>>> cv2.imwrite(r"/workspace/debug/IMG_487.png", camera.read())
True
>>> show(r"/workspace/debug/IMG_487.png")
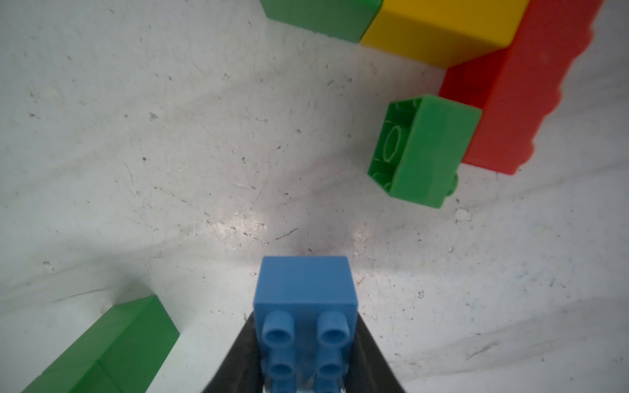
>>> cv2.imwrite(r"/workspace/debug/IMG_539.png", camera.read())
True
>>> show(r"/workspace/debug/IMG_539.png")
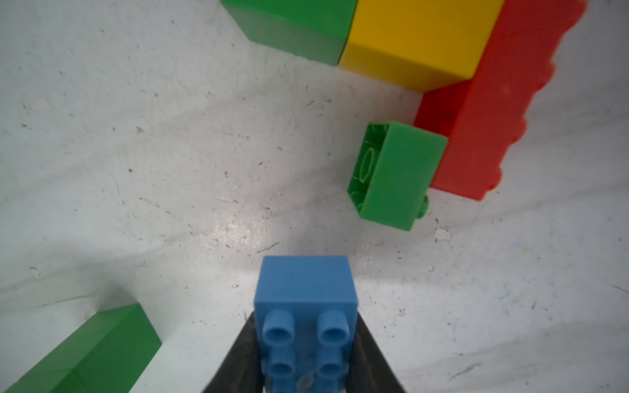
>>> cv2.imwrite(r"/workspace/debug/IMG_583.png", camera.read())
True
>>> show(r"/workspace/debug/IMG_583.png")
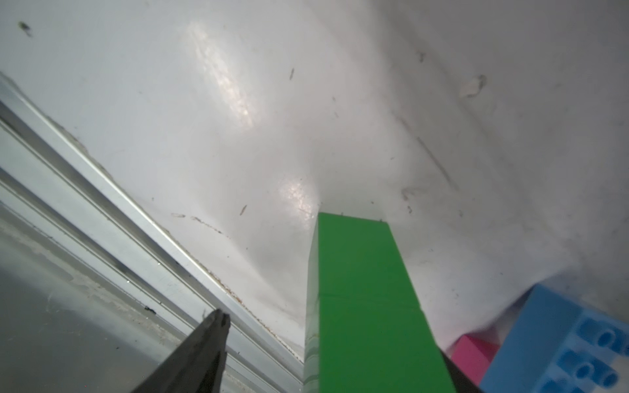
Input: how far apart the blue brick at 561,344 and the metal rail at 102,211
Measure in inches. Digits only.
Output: 8.6
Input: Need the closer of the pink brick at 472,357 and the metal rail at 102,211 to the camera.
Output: metal rail
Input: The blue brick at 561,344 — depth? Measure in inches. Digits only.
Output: 3.9
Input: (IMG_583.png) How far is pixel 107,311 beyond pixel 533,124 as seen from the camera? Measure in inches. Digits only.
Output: 2.8
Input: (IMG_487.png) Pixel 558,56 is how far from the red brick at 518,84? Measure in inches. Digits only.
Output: 0.5
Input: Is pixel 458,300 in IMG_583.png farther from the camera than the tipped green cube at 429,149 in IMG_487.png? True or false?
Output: true
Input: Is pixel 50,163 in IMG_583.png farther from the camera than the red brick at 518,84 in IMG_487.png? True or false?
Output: true
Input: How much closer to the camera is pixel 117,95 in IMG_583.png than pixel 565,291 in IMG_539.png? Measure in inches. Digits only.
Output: 1.6
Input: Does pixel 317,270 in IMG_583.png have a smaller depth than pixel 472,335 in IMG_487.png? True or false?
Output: true
